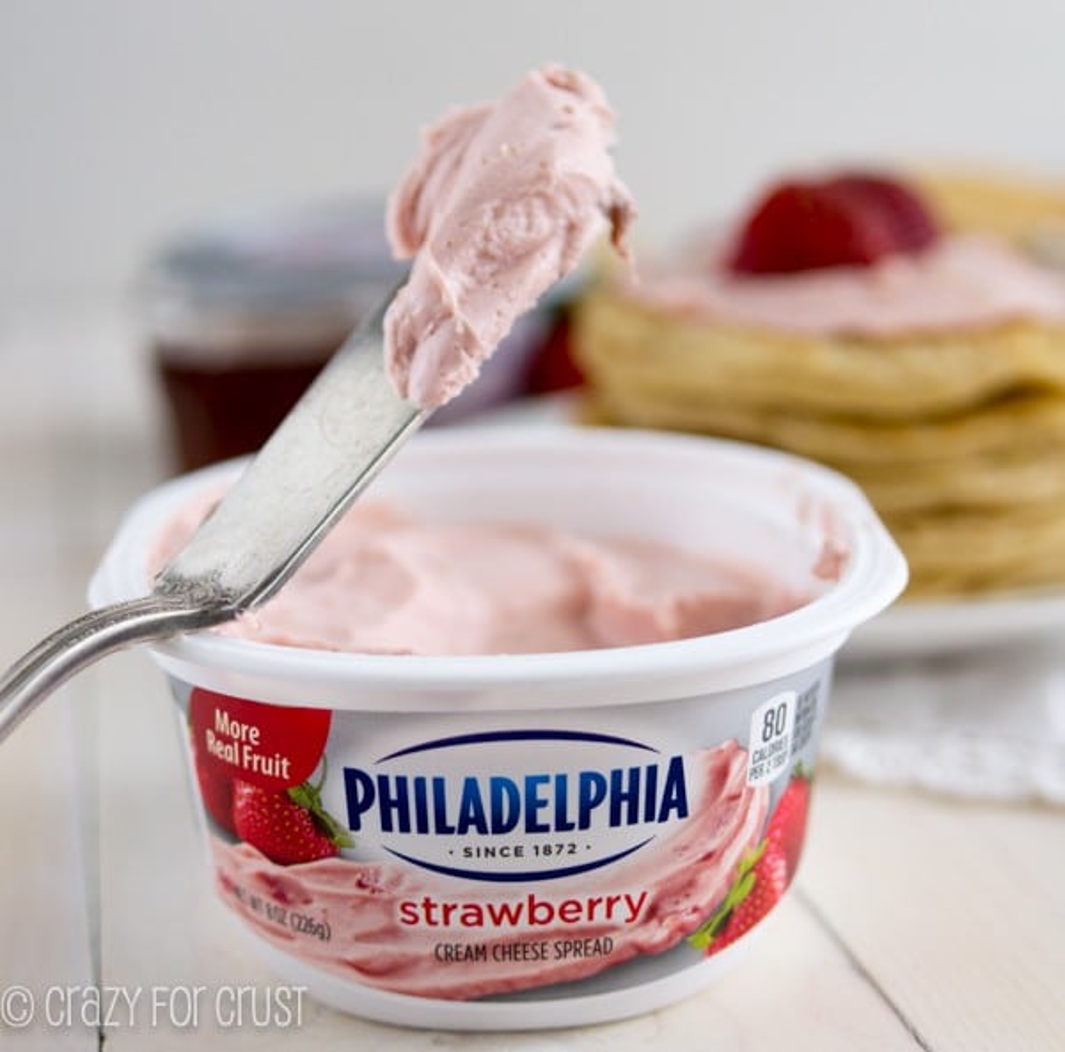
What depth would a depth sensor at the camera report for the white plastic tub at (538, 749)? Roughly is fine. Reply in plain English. Roughly 33 cm.
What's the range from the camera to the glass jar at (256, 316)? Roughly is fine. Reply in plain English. It's roughly 56 cm from the lens.
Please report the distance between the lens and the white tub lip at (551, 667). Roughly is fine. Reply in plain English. Around 32 cm.
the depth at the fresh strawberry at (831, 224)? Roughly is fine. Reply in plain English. Roughly 49 cm.
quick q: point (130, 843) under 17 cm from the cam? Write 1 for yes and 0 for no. 0
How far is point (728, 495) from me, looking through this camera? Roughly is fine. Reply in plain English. Its depth is about 41 cm.
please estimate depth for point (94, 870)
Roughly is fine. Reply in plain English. Its depth is about 39 cm.
